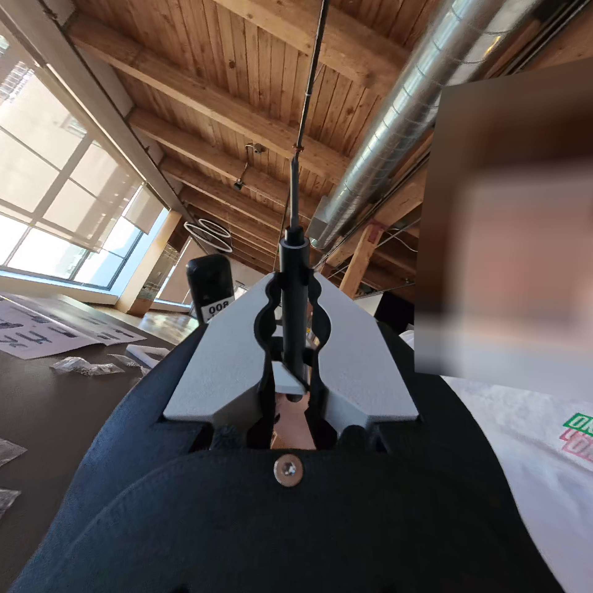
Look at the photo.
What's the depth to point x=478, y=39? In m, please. 1.072 m
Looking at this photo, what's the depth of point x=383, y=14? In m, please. 1.672 m
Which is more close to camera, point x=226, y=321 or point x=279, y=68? Point x=226, y=321
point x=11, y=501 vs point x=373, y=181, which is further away Point x=373, y=181
